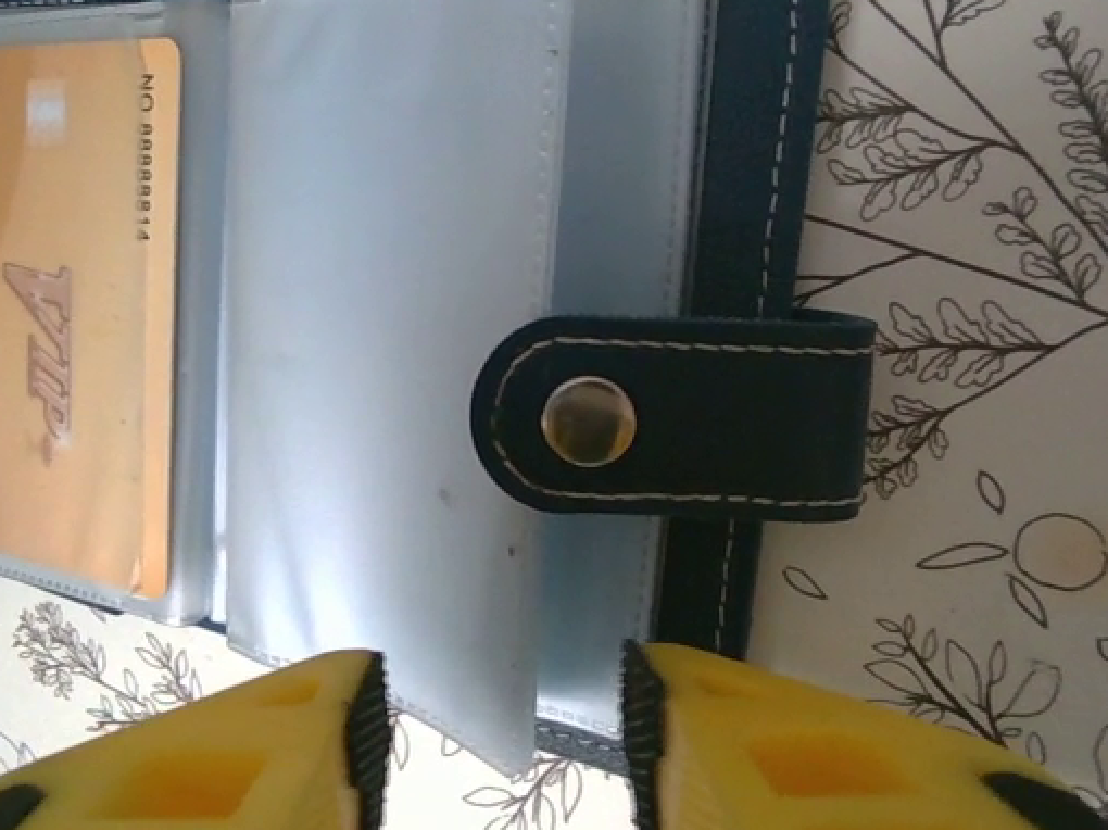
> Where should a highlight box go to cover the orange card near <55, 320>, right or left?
left
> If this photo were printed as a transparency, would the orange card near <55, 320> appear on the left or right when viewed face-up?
left
